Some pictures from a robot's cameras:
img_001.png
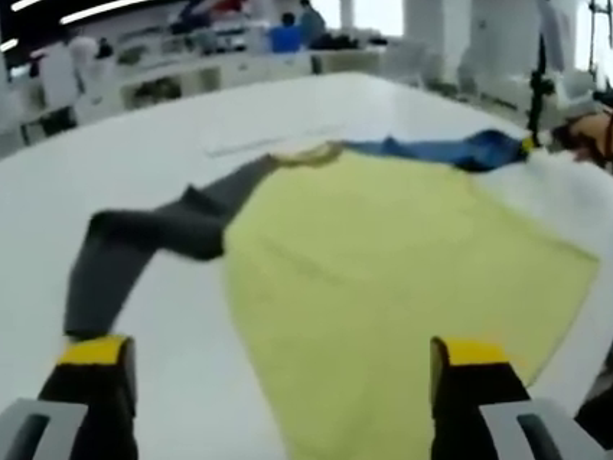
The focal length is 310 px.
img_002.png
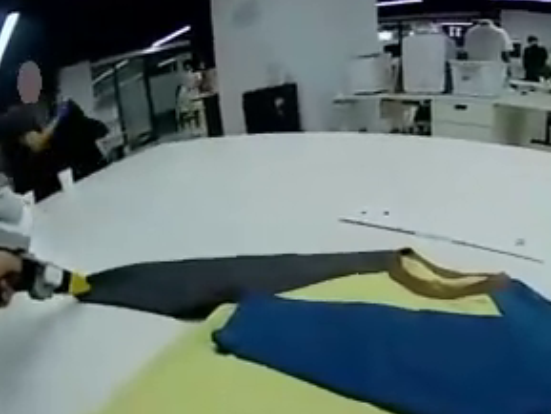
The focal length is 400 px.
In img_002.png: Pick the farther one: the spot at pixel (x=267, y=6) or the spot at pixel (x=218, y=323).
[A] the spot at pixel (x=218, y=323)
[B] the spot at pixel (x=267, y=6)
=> [B] the spot at pixel (x=267, y=6)
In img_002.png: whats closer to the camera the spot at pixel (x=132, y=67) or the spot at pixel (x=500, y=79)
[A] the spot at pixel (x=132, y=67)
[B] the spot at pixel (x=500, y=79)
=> [B] the spot at pixel (x=500, y=79)
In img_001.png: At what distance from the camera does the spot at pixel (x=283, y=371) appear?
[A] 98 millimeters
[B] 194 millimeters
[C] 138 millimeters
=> [B] 194 millimeters
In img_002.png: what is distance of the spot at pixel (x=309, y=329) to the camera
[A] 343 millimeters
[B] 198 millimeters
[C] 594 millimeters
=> [A] 343 millimeters
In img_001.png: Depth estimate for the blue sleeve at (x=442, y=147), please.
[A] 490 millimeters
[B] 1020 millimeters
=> [A] 490 millimeters
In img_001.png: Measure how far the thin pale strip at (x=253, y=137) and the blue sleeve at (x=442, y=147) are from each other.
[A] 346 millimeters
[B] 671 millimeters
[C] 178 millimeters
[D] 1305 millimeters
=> [A] 346 millimeters
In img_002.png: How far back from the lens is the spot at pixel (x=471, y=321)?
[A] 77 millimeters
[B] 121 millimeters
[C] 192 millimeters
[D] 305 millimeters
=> [D] 305 millimeters
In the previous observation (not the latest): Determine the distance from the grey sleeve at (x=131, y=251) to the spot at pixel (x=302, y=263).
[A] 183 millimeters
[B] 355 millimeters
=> [A] 183 millimeters
